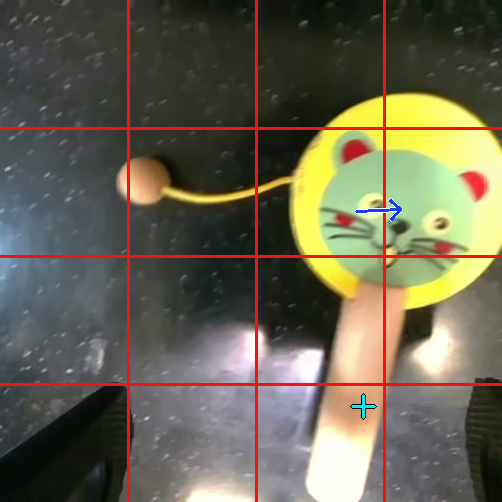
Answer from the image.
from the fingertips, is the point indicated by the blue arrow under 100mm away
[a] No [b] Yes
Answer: [b] Yes
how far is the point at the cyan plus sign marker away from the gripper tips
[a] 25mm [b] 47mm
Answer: [a] 25mm
